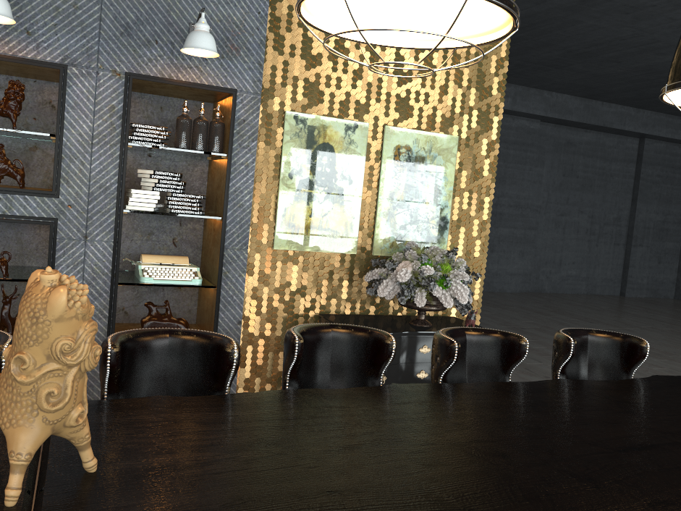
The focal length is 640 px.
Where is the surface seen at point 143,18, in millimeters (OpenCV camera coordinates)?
(-1303, -1569, 4217)

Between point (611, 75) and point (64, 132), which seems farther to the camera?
point (611, 75)

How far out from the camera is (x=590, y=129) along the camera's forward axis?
14719mm

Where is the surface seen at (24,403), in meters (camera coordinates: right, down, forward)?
(-0.71, 0.33, 1.44)

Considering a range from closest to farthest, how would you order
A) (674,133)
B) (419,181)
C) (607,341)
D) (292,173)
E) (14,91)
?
1. (607,341)
2. (14,91)
3. (292,173)
4. (419,181)
5. (674,133)

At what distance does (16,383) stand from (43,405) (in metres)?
0.08

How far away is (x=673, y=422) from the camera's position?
2.51 m

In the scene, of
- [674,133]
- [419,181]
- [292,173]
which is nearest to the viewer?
[292,173]

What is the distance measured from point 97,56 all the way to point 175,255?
1.54 m

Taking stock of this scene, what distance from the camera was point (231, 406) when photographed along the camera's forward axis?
86.6 inches

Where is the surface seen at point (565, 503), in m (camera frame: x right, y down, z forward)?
(0.59, 0.65, 1.70)

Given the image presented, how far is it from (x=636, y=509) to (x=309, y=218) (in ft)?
12.0

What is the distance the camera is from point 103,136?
4.21 metres

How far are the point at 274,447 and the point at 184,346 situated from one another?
75 centimetres

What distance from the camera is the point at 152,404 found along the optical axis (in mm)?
2145

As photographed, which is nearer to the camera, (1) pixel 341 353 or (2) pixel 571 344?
(1) pixel 341 353

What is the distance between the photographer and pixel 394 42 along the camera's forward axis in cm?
208

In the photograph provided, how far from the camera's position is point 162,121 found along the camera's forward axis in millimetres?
4906

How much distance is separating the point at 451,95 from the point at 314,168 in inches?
55.6

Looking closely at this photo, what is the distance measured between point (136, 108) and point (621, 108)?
40.4ft

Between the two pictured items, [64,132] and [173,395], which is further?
[64,132]

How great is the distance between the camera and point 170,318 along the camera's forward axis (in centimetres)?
452

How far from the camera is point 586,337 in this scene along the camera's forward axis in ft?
11.2
